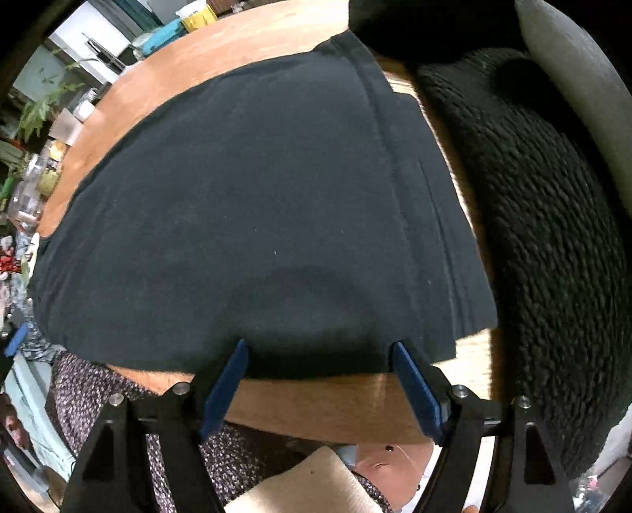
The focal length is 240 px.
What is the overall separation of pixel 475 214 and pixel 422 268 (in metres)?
0.064

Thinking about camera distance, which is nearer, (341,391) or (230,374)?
(230,374)

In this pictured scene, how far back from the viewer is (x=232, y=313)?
127 millimetres

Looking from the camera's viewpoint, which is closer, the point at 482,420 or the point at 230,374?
the point at 482,420

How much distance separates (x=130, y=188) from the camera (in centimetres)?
16.1

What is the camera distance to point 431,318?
118 millimetres

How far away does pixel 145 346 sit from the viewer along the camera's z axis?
0.416 feet

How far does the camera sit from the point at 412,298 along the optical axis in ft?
0.398

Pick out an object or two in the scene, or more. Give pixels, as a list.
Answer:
- black knitted garment [533,221]

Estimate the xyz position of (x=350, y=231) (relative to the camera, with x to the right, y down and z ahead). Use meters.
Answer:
(0.019, -0.022, 0.131)

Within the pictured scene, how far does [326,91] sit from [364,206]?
0.375ft

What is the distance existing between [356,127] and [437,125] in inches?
3.09

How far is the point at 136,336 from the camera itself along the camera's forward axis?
129mm

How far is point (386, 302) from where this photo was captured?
12.1 cm

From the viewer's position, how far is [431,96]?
0.518 feet

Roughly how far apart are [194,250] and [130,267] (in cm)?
6.2

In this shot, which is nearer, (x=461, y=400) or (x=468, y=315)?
(x=461, y=400)

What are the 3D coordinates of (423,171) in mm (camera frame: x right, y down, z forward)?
(69, -66, 138)
